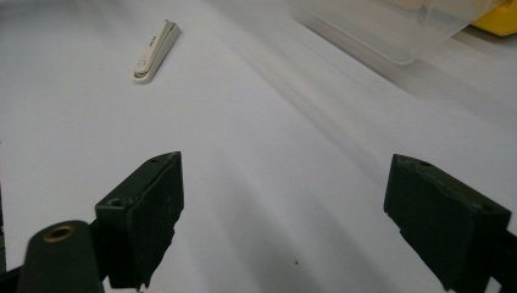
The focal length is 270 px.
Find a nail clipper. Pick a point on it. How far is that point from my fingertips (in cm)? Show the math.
Where the fingertips would meet: at (279, 161), depth ≈ 11.2 cm
Nail clipper: at (156, 50), depth ≈ 22.2 cm
Ahead = object depth − fingertip depth = 22.2 − 11.2 = 11.0 cm
Right of the fingertips ≈ -9.4 cm
Down from the fingertips ≈ -8.7 cm
Straight-line distance = √(ahead² + right² + down²) = √(11.0² + (-9.4)² + (-8.7)²) = 16.9 cm
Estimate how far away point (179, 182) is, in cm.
8.6
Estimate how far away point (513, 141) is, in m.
0.140
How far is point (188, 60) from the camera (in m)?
0.224
